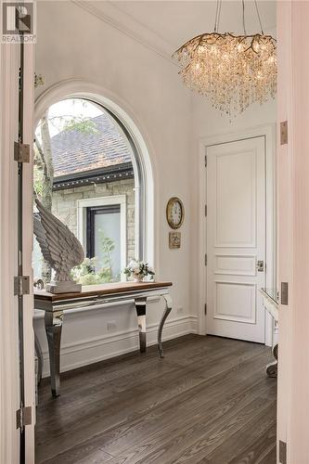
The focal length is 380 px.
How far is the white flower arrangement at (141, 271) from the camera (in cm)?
419.5
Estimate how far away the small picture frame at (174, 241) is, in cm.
498.8
